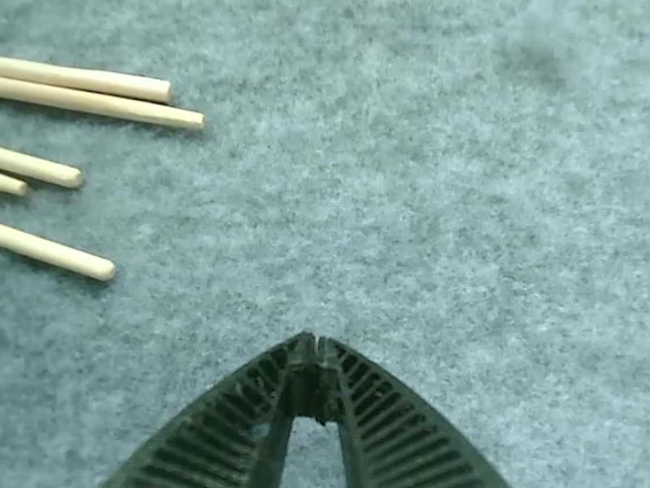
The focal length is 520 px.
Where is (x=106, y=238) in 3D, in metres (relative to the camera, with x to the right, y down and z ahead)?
(-0.060, -0.002, 0.145)

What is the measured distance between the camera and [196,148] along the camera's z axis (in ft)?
0.50

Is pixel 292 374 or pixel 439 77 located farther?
pixel 439 77

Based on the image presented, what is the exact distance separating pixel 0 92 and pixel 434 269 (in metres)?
0.13

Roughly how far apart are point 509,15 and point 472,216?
0.07 meters

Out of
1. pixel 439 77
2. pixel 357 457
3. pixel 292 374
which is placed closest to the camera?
pixel 357 457

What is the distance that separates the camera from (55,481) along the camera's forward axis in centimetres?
13.1

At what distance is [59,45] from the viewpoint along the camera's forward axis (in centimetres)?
15.8

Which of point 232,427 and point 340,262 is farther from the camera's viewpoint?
point 340,262

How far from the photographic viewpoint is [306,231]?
0.482 ft

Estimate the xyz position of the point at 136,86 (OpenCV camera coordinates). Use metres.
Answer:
(-0.053, -0.045, 0.151)

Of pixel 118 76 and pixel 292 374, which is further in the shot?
pixel 118 76

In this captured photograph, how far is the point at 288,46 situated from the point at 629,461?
0.15 metres

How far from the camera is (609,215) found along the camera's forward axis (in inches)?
5.89

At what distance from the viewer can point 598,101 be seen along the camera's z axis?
0.16 metres

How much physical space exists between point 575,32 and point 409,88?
0.191 ft

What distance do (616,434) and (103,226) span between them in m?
0.15

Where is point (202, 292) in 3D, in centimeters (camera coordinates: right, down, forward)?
(-3.3, 1.3, 14.2)

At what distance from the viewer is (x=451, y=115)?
15.6 cm

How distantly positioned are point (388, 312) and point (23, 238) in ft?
0.33

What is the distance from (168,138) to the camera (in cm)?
15.2

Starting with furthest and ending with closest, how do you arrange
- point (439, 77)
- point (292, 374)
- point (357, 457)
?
1. point (439, 77)
2. point (292, 374)
3. point (357, 457)

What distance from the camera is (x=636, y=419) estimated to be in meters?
0.14
